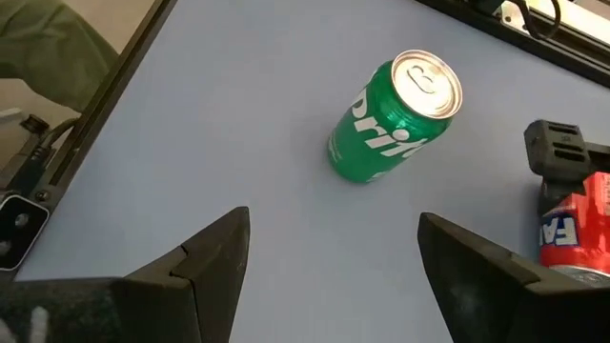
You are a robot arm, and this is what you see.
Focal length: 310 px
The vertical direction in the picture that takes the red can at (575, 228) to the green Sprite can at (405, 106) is up.
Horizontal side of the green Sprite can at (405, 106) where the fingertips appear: left
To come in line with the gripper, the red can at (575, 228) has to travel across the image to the left.
